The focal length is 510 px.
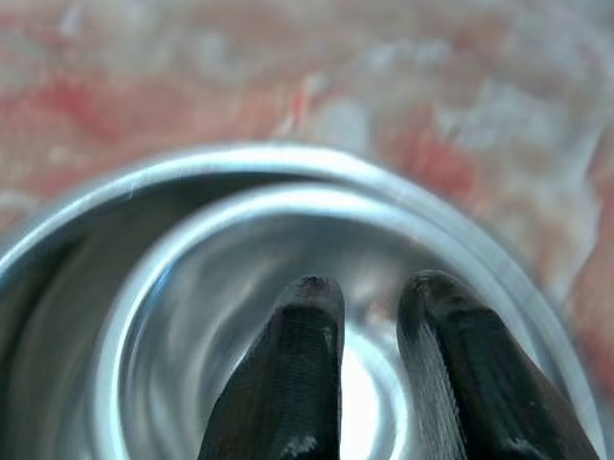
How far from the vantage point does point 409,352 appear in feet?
0.288

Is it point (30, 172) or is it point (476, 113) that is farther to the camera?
point (476, 113)

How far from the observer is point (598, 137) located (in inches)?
11.96

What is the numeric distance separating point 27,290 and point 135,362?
3.4cm

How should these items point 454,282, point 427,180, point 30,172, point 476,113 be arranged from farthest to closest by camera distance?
point 476,113 → point 427,180 → point 30,172 → point 454,282

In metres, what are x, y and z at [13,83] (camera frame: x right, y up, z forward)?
(-0.137, 0.068, 0.247)

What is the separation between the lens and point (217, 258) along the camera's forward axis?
0.139 m

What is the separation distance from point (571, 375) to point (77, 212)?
16.4 centimetres

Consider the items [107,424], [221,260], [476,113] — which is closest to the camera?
[107,424]

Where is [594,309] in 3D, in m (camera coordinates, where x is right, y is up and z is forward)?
(0.130, -0.036, 0.220)

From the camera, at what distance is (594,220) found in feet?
0.839

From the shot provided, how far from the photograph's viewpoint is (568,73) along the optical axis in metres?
0.347

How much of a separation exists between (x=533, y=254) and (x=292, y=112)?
139 mm

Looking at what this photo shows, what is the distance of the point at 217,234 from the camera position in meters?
0.139

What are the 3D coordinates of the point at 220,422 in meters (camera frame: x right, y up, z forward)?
(-0.011, -0.024, 0.063)

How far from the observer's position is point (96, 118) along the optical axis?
0.789 feet

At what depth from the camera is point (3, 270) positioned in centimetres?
12.9

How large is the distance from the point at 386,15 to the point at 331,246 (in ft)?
0.839

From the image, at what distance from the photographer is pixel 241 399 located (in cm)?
6.3

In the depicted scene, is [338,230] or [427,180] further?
[427,180]

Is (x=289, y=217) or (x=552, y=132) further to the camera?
(x=552, y=132)

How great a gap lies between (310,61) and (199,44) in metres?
0.063

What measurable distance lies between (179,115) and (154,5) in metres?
0.100
